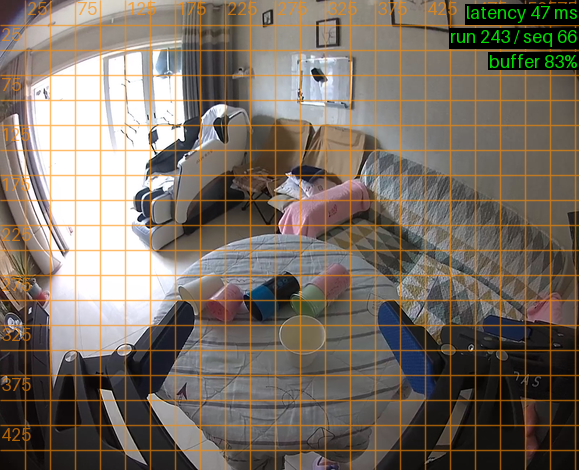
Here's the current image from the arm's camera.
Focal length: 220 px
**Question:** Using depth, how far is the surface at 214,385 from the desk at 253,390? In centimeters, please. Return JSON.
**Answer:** {"answer_cm": 7.1}

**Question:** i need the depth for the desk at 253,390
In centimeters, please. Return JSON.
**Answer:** {"answer_cm": 31.9}

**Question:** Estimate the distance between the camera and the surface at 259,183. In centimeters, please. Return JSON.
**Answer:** {"answer_cm": 186.8}

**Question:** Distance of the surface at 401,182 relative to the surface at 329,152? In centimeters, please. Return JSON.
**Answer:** {"answer_cm": 68.6}

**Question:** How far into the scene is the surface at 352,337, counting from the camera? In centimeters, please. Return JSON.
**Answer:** {"answer_cm": 40.7}

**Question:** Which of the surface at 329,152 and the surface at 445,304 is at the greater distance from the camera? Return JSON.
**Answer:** {"answer": "surface at 329,152"}

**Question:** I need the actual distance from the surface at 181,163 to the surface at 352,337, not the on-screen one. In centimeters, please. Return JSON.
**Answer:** {"answer_cm": 166.6}

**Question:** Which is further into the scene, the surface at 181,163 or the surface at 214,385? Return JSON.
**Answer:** {"answer": "surface at 181,163"}

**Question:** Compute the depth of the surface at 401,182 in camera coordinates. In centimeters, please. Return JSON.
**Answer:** {"answer_cm": 123.1}

